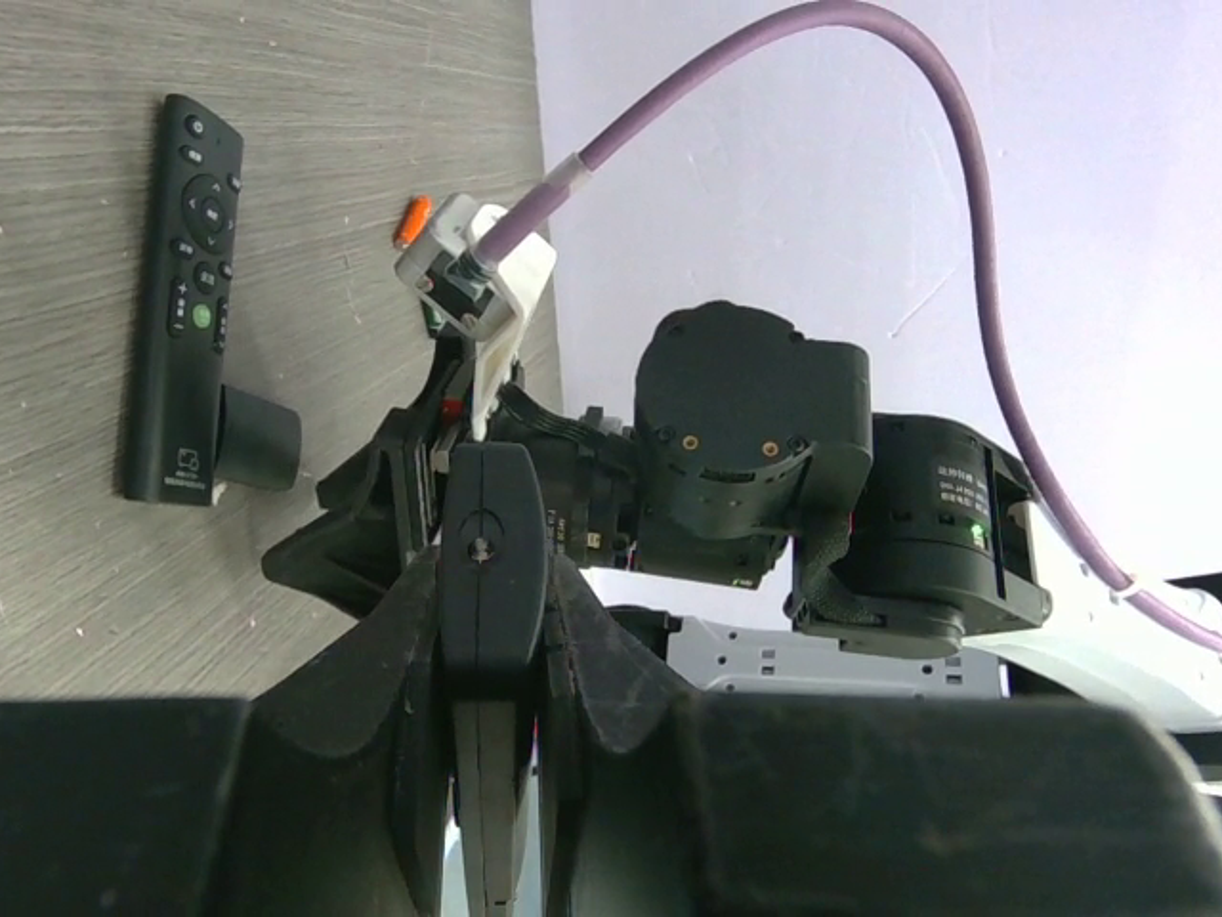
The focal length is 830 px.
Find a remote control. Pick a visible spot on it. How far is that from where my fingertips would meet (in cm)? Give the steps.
Where the fingertips would meet: at (486, 562), depth ≈ 14.9 cm
Remote control: at (168, 449), depth ≈ 29.5 cm
Ahead = object depth − fingertip depth = 29.5 − 14.9 = 14.6 cm
Right of the fingertips ≈ -11.7 cm
Down from the fingertips ≈ -2.2 cm
Total distance = √(ahead² + right² + down²) = √(14.6² + (-11.7)² + (-2.2)²) = 18.8 cm
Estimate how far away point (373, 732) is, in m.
0.066
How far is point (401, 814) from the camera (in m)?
0.067
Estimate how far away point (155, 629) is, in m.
0.310
